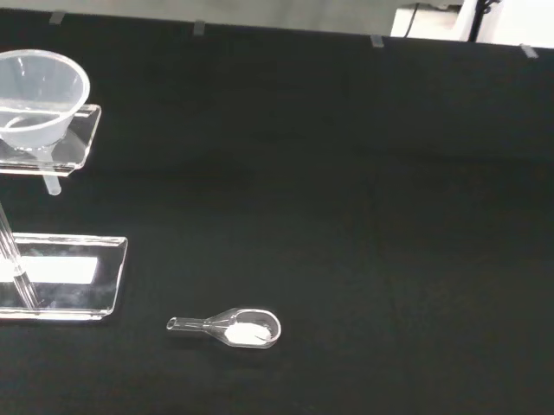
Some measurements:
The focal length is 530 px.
Measured from the camera, is pixel (105, 208) farther than pixel (132, 13)? (yes/no)
no
Compute the depth of pixel (234, 120) in camera coordinates.
74.4 centimeters
camera to pixel (485, 39) distance pls
133.3 centimeters
Could you estimate how far pixel (248, 101) is from the camera?
77.8 centimeters
distance from pixel (105, 208) to pixel (132, 13)?
94.7 centimeters
